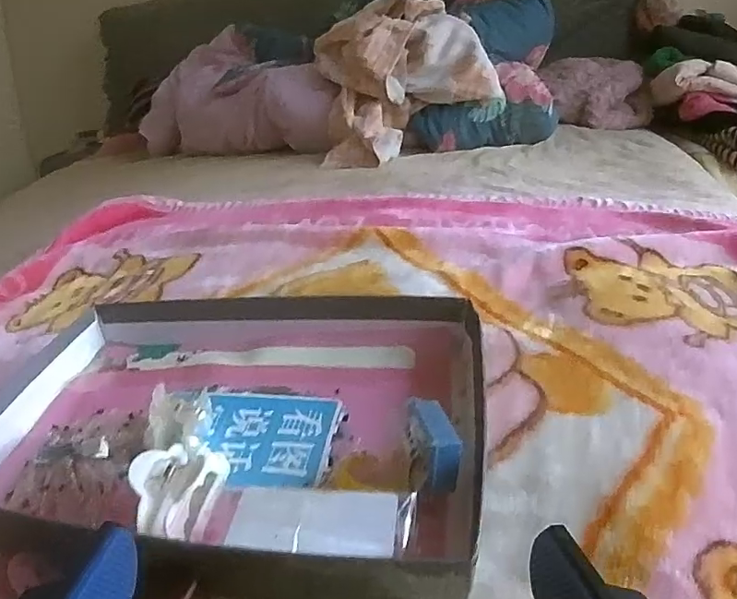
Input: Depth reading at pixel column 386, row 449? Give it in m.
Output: Approx. 0.30 m
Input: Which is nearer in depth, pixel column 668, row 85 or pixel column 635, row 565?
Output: Pixel column 635, row 565
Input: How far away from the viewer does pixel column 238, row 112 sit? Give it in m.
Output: Approx. 1.33 m
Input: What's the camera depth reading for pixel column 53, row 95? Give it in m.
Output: Approx. 2.41 m
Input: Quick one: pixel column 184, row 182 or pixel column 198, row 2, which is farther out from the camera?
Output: Pixel column 198, row 2
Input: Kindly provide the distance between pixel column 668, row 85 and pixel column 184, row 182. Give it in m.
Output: Approx. 1.31 m
